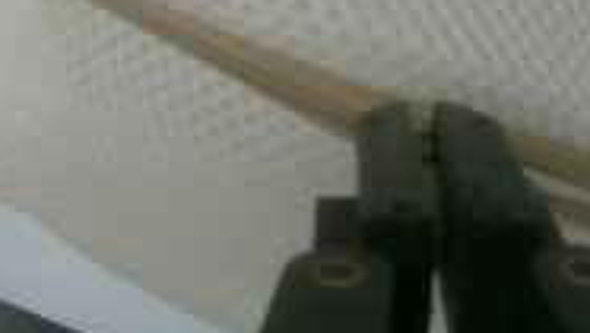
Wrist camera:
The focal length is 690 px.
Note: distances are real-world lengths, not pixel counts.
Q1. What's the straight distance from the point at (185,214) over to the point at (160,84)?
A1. 3.2 centimeters

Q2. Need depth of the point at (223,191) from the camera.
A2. 13.7 centimeters

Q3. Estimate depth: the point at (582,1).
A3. 11.8 centimeters

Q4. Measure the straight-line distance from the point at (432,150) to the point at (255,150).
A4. 4.0 centimeters

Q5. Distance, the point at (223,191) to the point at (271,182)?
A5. 1.3 centimeters

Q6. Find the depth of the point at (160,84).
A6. 12.9 centimeters

